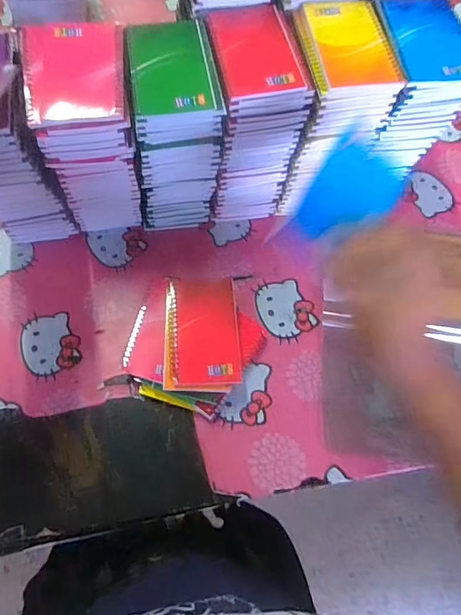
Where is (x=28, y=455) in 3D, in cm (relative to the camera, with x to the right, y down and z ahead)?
(-24.5, 17.1, 54.0)

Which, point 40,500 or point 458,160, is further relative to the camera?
point 458,160

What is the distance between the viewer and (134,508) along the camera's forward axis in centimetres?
54.9

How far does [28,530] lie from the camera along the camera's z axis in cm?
51.9

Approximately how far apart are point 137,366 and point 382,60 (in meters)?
0.45

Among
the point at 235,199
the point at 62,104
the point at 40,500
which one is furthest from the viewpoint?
the point at 235,199

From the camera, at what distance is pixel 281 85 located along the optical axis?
43.9cm

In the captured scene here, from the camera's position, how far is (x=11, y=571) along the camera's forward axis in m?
1.27

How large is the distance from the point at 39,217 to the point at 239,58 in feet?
1.08

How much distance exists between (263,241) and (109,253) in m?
0.23

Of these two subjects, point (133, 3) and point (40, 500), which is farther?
point (133, 3)

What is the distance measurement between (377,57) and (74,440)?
0.56 meters

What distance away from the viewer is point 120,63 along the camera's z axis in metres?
0.42

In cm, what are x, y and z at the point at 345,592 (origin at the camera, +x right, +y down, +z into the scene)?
(30.4, 76.7, 141.1)

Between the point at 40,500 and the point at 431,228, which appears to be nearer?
the point at 40,500

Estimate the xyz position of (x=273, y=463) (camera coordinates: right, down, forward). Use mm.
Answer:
(46, 177, 571)

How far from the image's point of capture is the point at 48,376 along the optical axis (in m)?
0.57

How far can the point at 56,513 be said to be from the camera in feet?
1.74

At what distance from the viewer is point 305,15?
47.8 cm

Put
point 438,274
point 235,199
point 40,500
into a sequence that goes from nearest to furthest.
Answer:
point 40,500, point 235,199, point 438,274

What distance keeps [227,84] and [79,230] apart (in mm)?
306

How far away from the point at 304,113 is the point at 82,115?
0.783 feet

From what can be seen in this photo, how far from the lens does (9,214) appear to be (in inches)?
21.44
